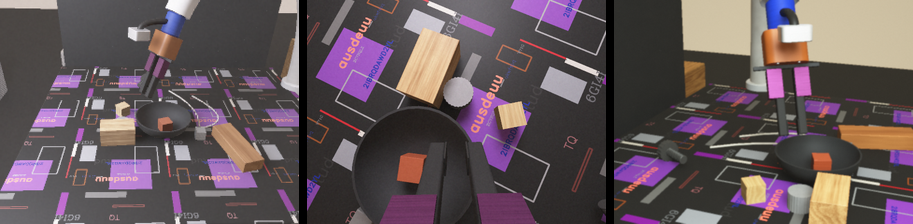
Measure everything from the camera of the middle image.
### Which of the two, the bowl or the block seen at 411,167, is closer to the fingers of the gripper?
The block.

